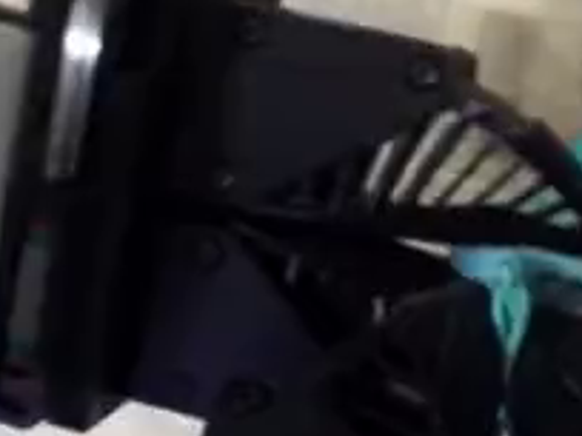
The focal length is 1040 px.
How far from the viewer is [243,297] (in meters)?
0.21

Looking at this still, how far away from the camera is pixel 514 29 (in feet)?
1.10

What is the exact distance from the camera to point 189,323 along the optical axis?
8.53 inches

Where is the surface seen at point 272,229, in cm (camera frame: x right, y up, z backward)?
(-0.3, -0.2, -21.3)

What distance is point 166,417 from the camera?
0.45 metres

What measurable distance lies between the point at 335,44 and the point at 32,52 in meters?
0.06

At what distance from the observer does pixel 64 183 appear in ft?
0.67

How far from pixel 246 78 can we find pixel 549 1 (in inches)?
6.13

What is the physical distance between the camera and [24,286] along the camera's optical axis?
211 mm

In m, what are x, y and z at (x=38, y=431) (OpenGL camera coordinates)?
(-0.115, -0.100, -0.517)

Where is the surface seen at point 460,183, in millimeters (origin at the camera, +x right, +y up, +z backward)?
(35, 7, -213)

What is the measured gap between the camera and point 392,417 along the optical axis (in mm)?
141

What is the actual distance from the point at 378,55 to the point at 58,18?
58 millimetres

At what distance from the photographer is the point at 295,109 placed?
0.20m

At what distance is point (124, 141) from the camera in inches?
8.01
